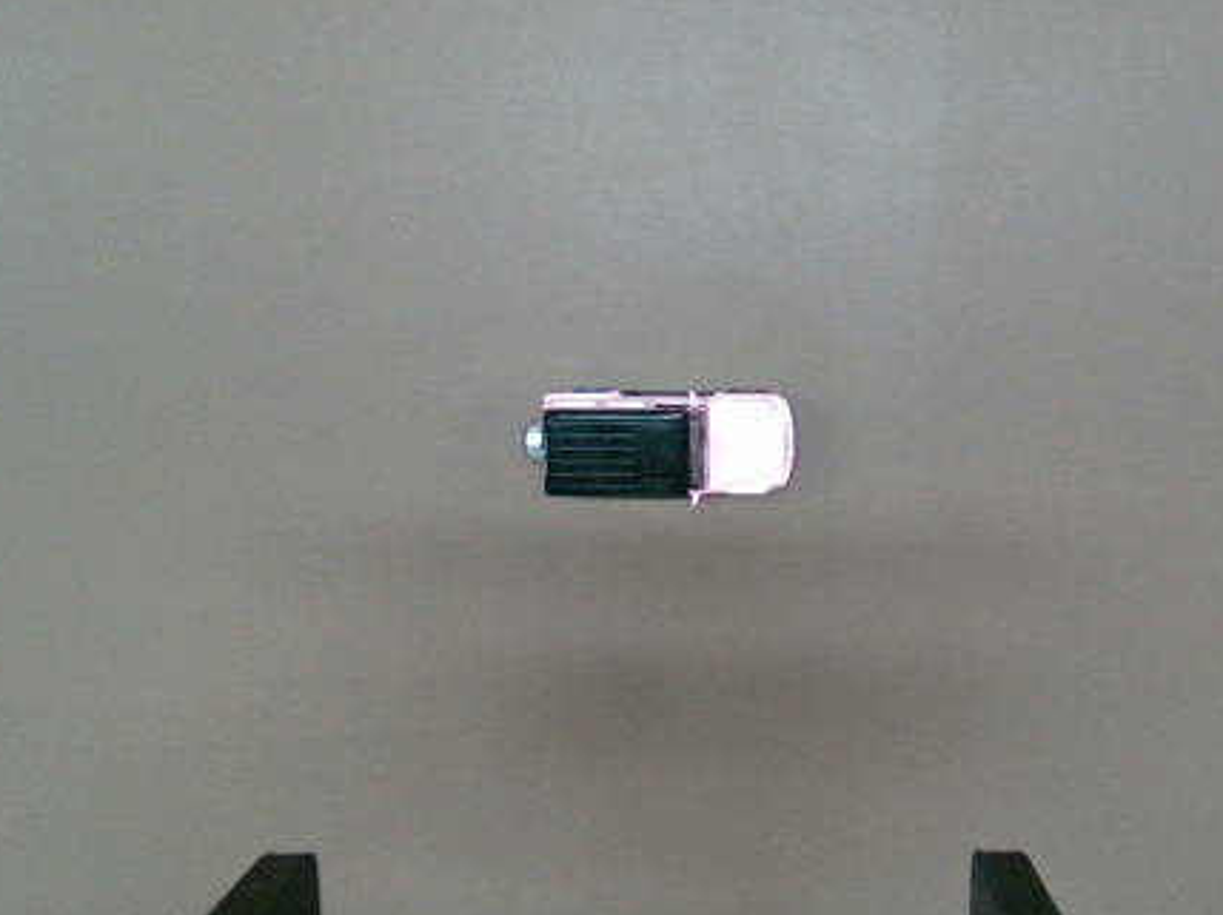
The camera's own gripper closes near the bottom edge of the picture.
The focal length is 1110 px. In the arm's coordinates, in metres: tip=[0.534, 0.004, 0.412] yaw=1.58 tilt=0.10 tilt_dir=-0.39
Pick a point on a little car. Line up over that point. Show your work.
Little car: at (605, 443)
Where the gripper would land: (729, 440)
Offset right in the image ≈ -0.058 m
Offset up in the image ≈ 0.002 m
Image right, in the arm's axes = (cos(yaw), sin(yaw)) = (cos(1.58), sin(1.58)) = (-0.009, 1.000)
Image up, in the arm's axes = (-sin(yaw), cos(yaw)) = (-1.000, -0.009)
Move = offset right × image right + offset up × image up = -0.058 × (-0.009, 1.000) + 0.002 × (-1.000, -0.009) = (-0.001, -0.058) m
Goal = tip + move = (0.534, 0.004) + (-0.001, -0.058) = (0.533, -0.054) m
Distance to move = √((-0.001)² + (-0.058)²) = 0.058 m
Lined up already (within 0.02 m)? 0.058 ≥ 0.02, so no
